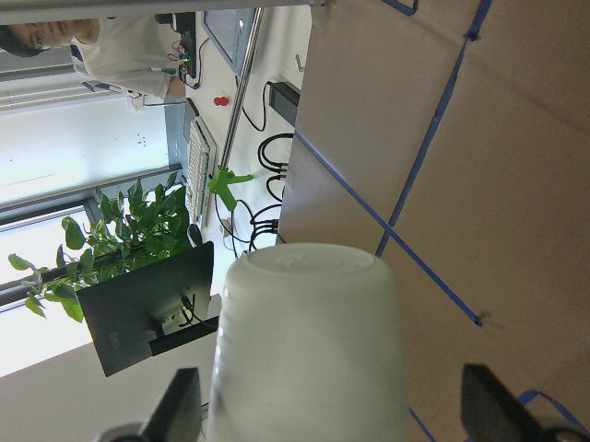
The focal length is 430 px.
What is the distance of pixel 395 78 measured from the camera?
478 mm

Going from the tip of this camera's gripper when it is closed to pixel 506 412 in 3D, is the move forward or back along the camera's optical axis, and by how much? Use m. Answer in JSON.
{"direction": "back", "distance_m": 0.047}

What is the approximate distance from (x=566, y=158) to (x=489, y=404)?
29.6 cm

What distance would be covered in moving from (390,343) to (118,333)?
1.05m

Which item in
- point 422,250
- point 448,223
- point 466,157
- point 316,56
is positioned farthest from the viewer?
point 316,56

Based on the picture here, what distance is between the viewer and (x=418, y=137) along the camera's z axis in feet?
1.56

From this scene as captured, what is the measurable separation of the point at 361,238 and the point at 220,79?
2.051 ft

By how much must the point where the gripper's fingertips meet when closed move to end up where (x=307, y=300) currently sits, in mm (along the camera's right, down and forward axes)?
(-8, -28, 1)

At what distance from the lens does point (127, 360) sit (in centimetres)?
120.1

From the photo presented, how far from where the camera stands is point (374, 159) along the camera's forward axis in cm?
54.6

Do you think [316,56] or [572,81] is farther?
[316,56]

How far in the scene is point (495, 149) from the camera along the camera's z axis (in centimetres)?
39.9

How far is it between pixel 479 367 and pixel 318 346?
0.175 ft

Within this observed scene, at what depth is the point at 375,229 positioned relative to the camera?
0.59m

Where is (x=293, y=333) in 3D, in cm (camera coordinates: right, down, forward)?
(-0.1, 4.0, 15.3)

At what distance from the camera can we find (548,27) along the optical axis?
1.082 feet

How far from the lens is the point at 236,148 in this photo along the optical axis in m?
1.10

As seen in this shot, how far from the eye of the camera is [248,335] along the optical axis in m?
0.15

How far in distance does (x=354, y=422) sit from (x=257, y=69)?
0.82m

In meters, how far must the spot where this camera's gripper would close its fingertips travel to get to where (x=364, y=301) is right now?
0.03

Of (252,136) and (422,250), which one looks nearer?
(422,250)

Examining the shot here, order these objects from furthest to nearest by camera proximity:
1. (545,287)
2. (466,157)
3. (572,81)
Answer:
(466,157), (545,287), (572,81)

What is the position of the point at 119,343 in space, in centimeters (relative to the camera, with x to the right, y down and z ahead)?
(-46.1, 32.0, 111.3)

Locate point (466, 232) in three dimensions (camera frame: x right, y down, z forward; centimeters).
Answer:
(18.0, 1.2, 45.6)

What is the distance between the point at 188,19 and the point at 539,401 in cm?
108.2

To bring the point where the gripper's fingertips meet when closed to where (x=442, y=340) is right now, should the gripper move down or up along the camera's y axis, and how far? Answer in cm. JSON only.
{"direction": "down", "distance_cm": 9.2}

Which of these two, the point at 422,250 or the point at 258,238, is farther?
the point at 258,238
